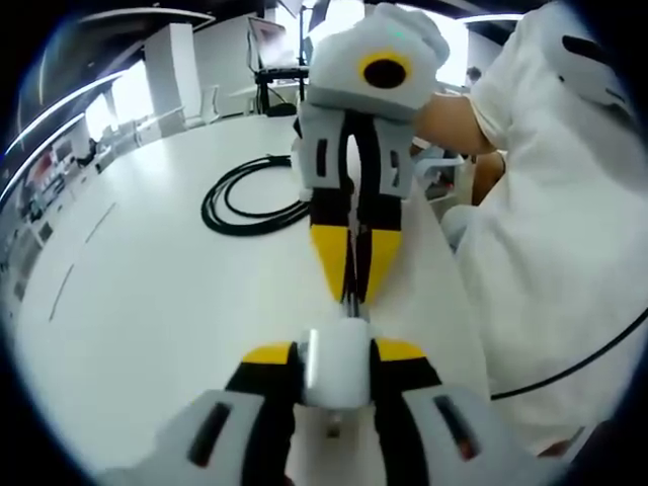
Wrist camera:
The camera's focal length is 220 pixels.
Give me the depth of the surface at 227,74.
a. 506 cm
b. 256 cm
c. 1973 cm
d. 1000 cm
b.
Say the depth of the surface at 169,328.
a. 13 cm
b. 7 cm
c. 4 cm
d. 22 cm
a.
how far between the surface at 272,289 and the surface at 466,241
a. 20 cm
b. 36 cm
a.
